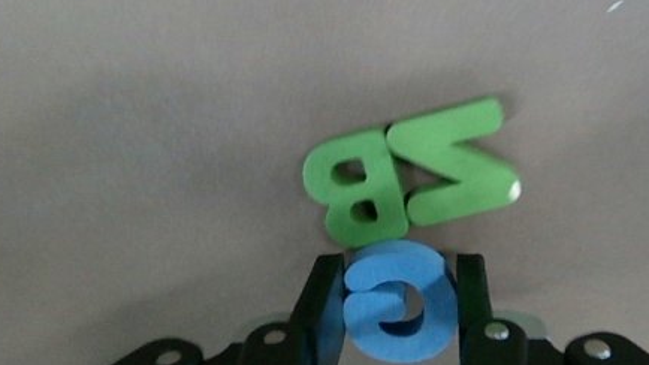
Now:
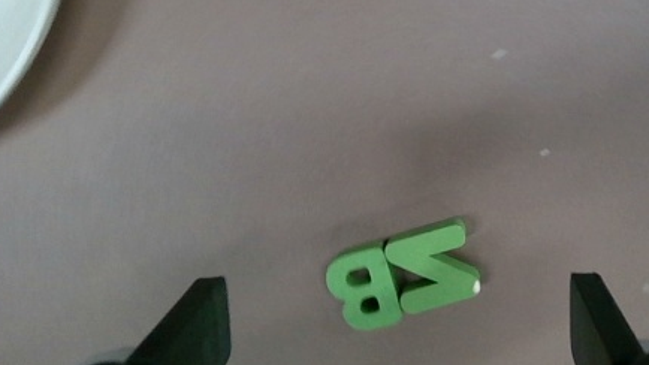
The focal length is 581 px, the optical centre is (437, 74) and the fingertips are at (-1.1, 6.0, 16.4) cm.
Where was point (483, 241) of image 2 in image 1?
[525, 130]
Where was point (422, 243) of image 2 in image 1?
[440, 125]
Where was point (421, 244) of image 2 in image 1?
[438, 127]
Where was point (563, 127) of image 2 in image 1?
out of view
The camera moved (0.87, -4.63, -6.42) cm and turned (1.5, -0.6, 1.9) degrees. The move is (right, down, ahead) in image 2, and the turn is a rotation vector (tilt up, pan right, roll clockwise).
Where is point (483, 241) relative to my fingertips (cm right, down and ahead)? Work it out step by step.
Same point in image 1: (525, 130)
Lens distortion: small
Without the rotation = (525, 130) rotated by (-1.5, 0.6, -1.9) degrees = (534, 142)
Disparity in y = 142 − 241 = -99 px
Pixels from centre = 142 − 74 = 68 px
Depth = (focal length × move down − pixels from centre × move ahead) / disparity = (581 × (-4.63) − 68 × (-6.42)) / (-99) = (-2690.03 − (-436.56)) / (-99) = -2253.47 / (-99) = 22.8 cm
Right of the camera = (x − centre x) × depth / focal length = (483 − 437) × 22.8 / 581 = 1.8 cm
Down from the camera = (y − centre y) × depth / focal length = (241 − 74) × 22.8 / 581 = 6.6 cm
Offset = (right, down, depth) − fingertips = (1.8, 6.6, 22.8) − (-1.1, 6.0, 16.4) = (2.9, 0.6, 6.4) cm
Is that point where the fingertips would close? no
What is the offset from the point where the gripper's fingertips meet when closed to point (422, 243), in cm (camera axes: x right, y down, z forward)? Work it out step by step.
Same point in image 1: (440, 125)
Lens distortion: small
Without the rotation = (440, 125) rotated by (-1.5, 0.6, -1.9) degrees = (448, 140)
Disparity in y = 140 − 243 = -103 px
Pixels from centre = 140 − 74 = 66 px
Depth = (focal length × move down − pixels from centre × move ahead) / disparity = (581 × (-4.63) − 66 × (-6.42)) / (-103) = (-2690.03 − (-423.72)) / (-103) = -2266.31 / (-103) = 22.0 cm
Right of the camera = (x − centre x) × depth / focal length = (422 − 437) × 22.0 / 581 = -0.6 cm
Down from the camera = (y − centre y) × depth / focal length = (243 − 74) × 22.0 / 581 = 6.4 cm
Offset = (right, down, depth) − fingertips = (-0.6, 6.4, 22.0) − (-1.1, 6.0, 16.4) = (0.5, 0.4, 5.6) cm
Is that point where the fingertips would close? no
